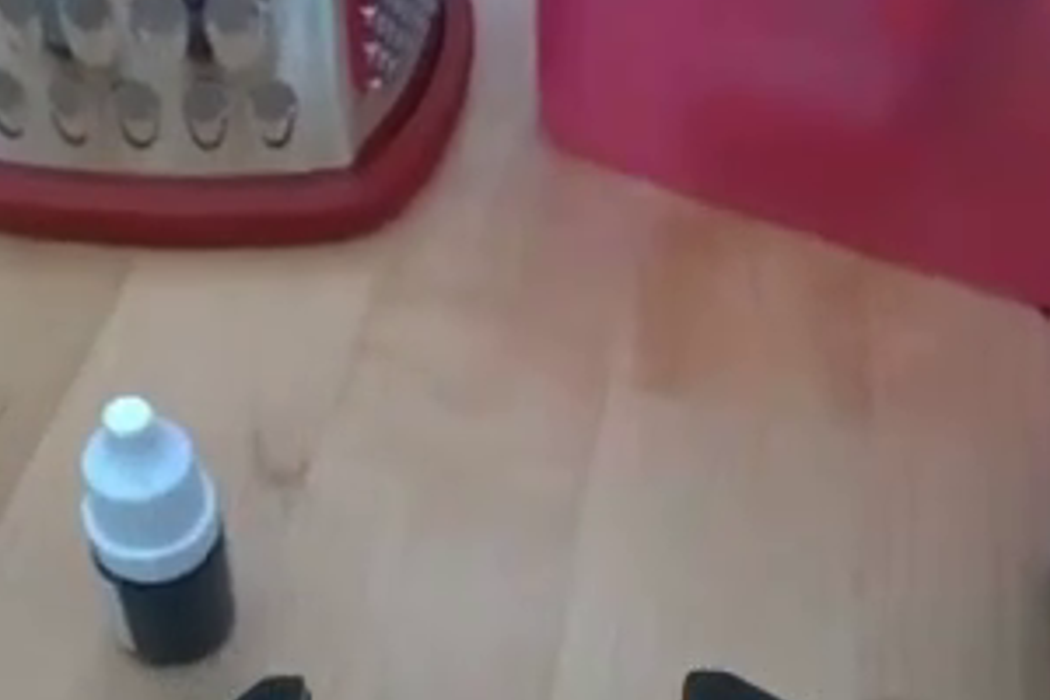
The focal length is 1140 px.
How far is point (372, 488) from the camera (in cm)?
19.1
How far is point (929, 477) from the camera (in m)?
0.193
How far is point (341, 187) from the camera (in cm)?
21.9
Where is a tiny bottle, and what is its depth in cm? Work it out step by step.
Position in the image: (152, 502)
Endpoints: (92, 546), (218, 514)
Size in pixels = sqrt((218 - 92)**2 + (546 - 514)**2) = 130 px
True size ~ 1.7 cm
Distance from the camera = focal length * true size / size in pixels = 1140 * 1.7 / 130 = 14.9 cm
